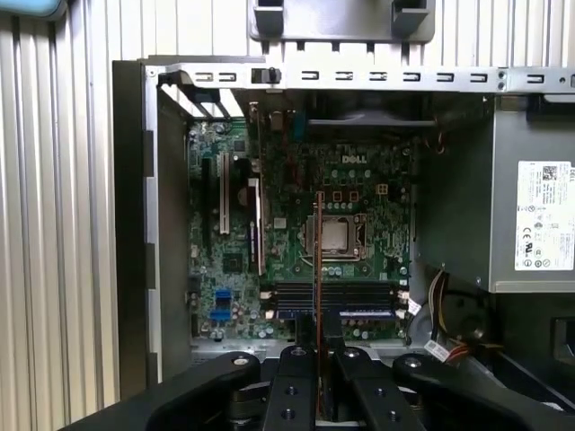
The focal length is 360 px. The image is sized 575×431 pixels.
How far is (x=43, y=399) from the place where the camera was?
0.418 meters

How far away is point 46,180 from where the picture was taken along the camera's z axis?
403mm

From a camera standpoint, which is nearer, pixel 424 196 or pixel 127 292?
pixel 127 292

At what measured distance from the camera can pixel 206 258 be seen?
15.57 inches

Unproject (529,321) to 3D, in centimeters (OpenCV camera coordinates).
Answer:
(23.7, 10.0, 34.5)

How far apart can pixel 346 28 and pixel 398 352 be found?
370 mm

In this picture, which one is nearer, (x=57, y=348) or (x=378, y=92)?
(x=378, y=92)

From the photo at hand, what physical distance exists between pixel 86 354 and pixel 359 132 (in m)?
0.396

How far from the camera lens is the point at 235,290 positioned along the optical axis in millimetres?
398

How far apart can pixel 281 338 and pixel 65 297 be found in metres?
0.258

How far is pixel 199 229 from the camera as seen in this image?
0.393 meters

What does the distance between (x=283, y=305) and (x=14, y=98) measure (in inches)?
15.05

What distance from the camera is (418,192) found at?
396 mm

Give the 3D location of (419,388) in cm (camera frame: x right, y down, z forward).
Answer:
(3.7, 4.8, 9.9)

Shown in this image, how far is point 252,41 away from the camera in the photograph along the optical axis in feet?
1.289

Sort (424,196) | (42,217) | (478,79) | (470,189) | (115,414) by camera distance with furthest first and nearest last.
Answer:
(42,217) → (424,196) → (470,189) → (478,79) → (115,414)

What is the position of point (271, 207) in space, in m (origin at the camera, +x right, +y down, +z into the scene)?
(-0.018, -0.013, 0.393)

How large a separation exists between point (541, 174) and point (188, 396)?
10.69 inches

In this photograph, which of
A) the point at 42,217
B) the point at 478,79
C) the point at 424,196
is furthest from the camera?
the point at 42,217

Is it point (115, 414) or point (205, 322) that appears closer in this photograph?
point (115, 414)

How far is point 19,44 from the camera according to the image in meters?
0.395

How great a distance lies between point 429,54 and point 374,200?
17.6 centimetres

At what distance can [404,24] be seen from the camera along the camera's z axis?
375 millimetres
